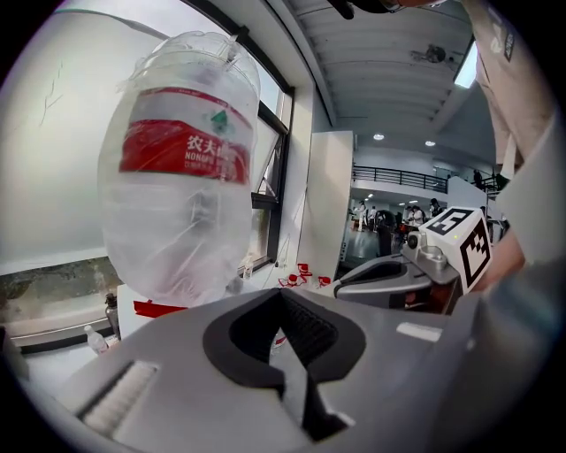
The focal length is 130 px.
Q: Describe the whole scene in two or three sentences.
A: A grey and black gripper fills the bottom of the view, with a big clear bottle standing to the left near some windows. On the right is a second gripper with a white cube carrying black square markers, next to part of a person. Behind them is a large indoor space with ceiling lights, an upper railing and several people in the distance.
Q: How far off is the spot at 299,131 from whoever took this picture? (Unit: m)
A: ~1.30m
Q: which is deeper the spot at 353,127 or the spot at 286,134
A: The spot at 353,127
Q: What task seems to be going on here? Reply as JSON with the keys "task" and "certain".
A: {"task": "handling objects at a table with hand-held grippers", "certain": false}
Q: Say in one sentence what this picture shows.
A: A wide-angle view from a gripper shows a large clear plastic bottle with a red and white label beside a window, with another gripper and a marker cube on the right.
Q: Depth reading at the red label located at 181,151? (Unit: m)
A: ~0.11m
